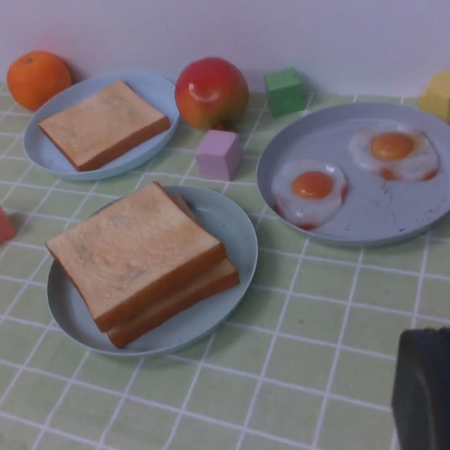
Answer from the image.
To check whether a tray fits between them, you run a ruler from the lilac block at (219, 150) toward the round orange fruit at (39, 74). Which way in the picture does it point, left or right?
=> Left
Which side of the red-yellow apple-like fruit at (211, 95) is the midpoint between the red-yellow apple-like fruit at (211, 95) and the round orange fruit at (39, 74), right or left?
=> Left
